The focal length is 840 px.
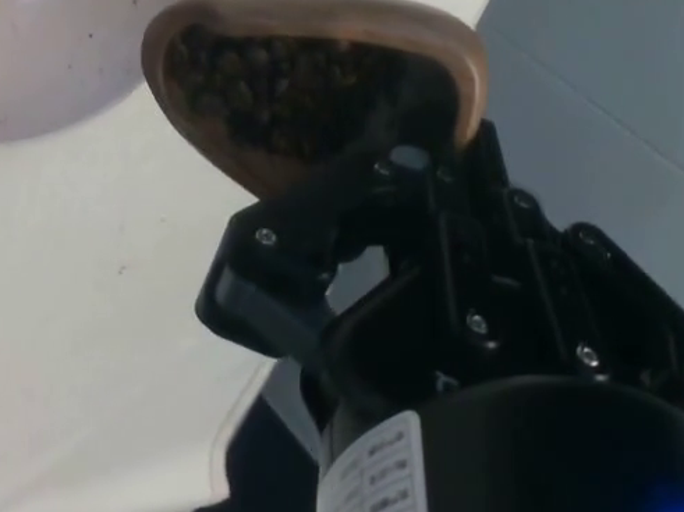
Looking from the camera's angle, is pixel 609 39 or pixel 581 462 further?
pixel 609 39

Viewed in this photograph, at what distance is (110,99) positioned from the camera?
302 millimetres

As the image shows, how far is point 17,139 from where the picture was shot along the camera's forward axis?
289 millimetres

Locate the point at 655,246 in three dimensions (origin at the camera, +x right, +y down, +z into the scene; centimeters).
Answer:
(40.6, -1.2, 110.9)

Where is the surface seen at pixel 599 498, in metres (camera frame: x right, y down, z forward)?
(0.032, 0.031, 0.107)

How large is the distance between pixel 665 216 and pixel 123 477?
2.480ft

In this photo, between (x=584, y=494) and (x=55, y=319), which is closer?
(x=584, y=494)

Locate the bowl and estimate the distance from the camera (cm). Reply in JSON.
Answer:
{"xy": [25, 21], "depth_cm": 30.2}

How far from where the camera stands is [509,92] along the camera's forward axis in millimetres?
1138

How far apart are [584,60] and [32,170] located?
834 mm

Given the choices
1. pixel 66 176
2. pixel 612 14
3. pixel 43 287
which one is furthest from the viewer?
pixel 612 14

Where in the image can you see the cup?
(312, 84)

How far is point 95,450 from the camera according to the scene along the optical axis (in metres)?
0.59

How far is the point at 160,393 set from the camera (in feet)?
1.96

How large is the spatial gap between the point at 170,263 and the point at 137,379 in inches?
4.29

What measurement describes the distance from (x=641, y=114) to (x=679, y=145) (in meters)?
0.06

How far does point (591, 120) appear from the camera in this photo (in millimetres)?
1084

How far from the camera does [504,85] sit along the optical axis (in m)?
1.14

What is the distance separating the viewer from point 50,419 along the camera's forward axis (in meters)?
0.52
